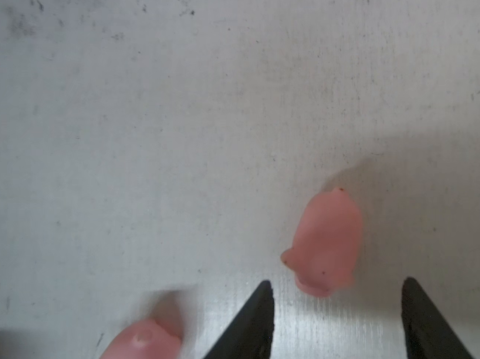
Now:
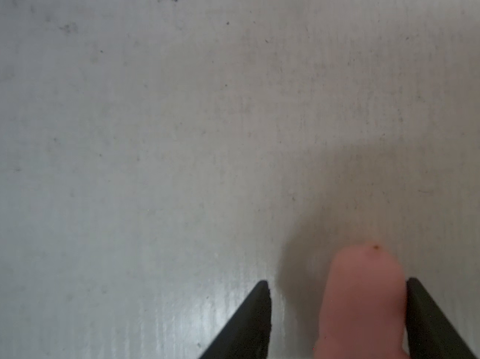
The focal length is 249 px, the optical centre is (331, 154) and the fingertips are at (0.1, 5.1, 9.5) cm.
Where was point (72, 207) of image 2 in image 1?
[114, 165]
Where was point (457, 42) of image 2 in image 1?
[404, 38]
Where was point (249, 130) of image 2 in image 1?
[242, 108]
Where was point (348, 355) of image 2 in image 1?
[307, 263]
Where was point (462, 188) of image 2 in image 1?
[407, 151]
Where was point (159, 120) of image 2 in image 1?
[177, 101]
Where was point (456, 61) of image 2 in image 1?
[402, 52]
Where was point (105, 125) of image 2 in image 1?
[139, 105]
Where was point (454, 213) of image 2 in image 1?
[400, 171]
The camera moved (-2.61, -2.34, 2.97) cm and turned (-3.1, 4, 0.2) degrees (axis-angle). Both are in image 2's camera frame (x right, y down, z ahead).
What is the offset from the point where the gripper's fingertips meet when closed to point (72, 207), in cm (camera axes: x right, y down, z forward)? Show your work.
Same point in image 1: (114, 165)
Lens distortion: small
Corrected for the turn = (114, 165) rotated by (3.1, -4, -0.2) degrees = (82, 153)
Parallax in y = 153 − 207 = -54 px
Pixels from centre = 153 − 154 = -1 px
Depth = (focal length × move down − pixels from centre × move ahead) / parallax = (249 × (-2.34) − (-1) × 2.97) / (-54) = (-582.66 − (-2.97)) / (-54) = -579.69 / (-54) = 10.7 cm
Right of the camera ≈ -11.2 cm
Down from the camera ≈ 2.1 cm
From the fingertips = (right, down, depth) − fingertips = (-11.2, 2.1, 10.7) − (0.1, 5.1, 9.5) = (-11.3, -3.0, 1.2) cm
Would closing now pinch that exact spot? no
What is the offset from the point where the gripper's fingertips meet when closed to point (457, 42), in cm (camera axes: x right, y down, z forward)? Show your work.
Same point in image 1: (404, 38)
Lens distortion: small
Corrected for the turn = (404, 38) rotated by (3.1, -4, -0.2) degrees = (387, 23)
Parallax in x = 387 − 457 = -70 px
Pixels from centre = 387 − 331 = 56 px
Depth = (focal length × move right − pixels from centre × move ahead) / parallax = (249 × (-2.61) − 56 × 2.97) / (-70) = (-649.89 − 166.32) / (-70) = -816.21 / (-70) = 11.7 cm
Right of the camera ≈ 5.9 cm
Down from the camera ≈ -4.9 cm
From the fingertips = (right, down, depth) − fingertips = (5.9, -4.9, 11.7) − (0.1, 5.1, 9.5) = (5.8, -10.0, 2.2) cm
Would closing now pinch that exact spot? no
